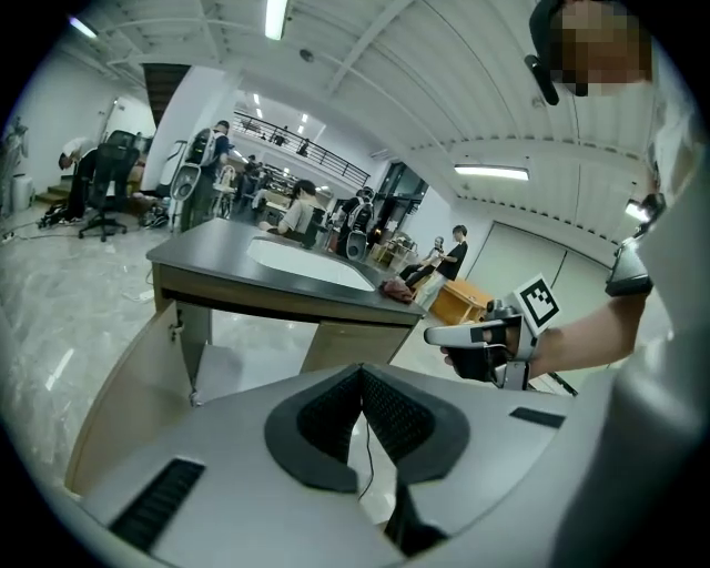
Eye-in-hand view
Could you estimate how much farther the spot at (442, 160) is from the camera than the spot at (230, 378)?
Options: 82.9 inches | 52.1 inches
82.9 inches
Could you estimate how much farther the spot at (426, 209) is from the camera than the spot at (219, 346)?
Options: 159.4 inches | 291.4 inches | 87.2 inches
159.4 inches
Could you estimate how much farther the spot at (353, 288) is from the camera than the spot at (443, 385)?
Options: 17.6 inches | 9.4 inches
17.6 inches
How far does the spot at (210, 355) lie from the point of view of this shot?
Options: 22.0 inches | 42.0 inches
22.0 inches
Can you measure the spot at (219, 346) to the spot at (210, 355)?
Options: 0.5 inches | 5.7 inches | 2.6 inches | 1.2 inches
2.6 inches
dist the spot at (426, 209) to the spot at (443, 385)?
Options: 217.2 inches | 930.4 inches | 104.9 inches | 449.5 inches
217.2 inches
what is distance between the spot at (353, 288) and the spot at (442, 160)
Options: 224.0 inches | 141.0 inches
141.0 inches
